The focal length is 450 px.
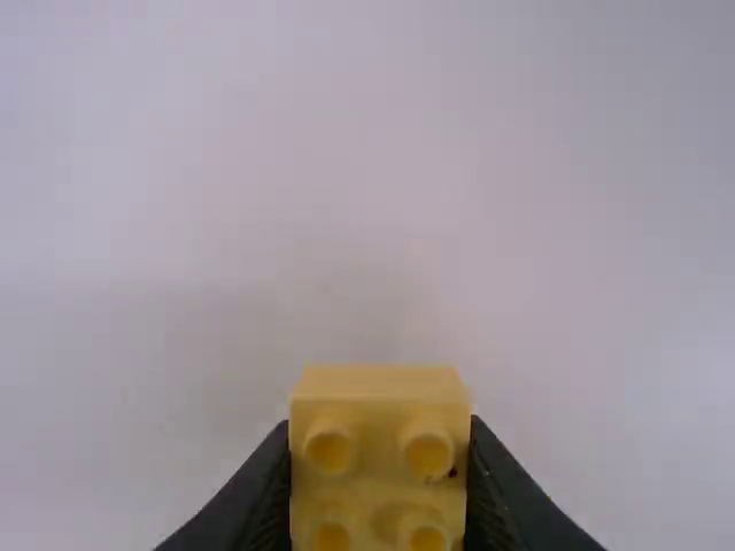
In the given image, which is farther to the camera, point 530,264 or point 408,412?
point 530,264

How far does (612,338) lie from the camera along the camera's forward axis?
16.2 centimetres

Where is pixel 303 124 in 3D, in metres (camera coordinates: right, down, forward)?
(-0.027, -0.057, 0.164)

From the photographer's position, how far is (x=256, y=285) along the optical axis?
0.162 metres

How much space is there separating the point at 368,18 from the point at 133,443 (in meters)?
0.177

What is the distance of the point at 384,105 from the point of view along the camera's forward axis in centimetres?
16.5

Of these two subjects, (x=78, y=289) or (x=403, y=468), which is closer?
(x=403, y=468)

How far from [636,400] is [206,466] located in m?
0.156

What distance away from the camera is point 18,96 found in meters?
0.163

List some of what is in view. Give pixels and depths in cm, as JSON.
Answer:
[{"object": "yellow block", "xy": [380, 403], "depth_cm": 7.7}]

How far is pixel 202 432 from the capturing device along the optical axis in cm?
15.8

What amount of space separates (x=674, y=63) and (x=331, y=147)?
0.133 meters

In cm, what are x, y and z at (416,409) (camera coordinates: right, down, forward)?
(0.7, 2.2, 7.7)

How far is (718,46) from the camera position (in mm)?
167

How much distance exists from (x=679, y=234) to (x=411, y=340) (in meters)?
0.107

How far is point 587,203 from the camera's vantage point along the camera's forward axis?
0.164 m

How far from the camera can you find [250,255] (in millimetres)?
162
